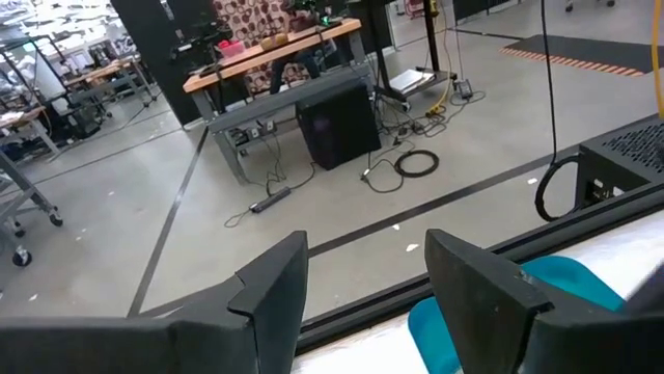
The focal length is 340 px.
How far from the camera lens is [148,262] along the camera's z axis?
2.16 metres

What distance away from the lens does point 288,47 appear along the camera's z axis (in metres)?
2.27

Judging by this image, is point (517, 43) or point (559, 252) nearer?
point (559, 252)

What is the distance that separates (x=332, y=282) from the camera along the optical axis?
5.124 ft

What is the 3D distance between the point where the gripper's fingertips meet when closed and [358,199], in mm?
1944

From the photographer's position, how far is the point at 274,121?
10.245ft

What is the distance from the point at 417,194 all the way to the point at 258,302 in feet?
6.27

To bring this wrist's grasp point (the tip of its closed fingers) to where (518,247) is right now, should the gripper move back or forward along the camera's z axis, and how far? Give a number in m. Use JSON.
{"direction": "forward", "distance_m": 0.216}

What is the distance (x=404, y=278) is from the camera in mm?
1445

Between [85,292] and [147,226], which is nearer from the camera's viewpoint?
[85,292]

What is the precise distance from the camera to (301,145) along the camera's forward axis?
116.13 inches

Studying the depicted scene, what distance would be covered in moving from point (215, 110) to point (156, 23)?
1.81 meters

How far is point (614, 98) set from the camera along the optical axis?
211.1 centimetres

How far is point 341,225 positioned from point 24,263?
2652 millimetres

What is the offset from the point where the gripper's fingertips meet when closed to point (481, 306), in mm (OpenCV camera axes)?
(22, 6, -37)

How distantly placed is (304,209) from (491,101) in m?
1.68

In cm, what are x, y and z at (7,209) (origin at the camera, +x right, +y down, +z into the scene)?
(-284.9, 16.5, 290.2)

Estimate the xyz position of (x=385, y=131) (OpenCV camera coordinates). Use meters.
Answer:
(0.403, -0.469, 2.683)

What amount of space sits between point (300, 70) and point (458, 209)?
5.417 feet

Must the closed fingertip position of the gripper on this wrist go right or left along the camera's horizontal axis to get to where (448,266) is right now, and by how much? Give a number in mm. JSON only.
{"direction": "right", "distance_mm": 20}

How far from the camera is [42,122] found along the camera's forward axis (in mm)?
4457

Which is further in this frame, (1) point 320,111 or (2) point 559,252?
(1) point 320,111

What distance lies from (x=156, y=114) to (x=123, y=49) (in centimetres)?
93.3

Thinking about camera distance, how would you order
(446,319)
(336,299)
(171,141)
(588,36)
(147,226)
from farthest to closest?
(171,141), (588,36), (147,226), (336,299), (446,319)

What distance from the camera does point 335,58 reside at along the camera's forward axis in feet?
8.37

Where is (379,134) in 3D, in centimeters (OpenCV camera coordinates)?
(34.4, -43.2, 261.0)

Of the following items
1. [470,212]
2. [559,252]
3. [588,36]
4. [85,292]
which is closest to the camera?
[559,252]
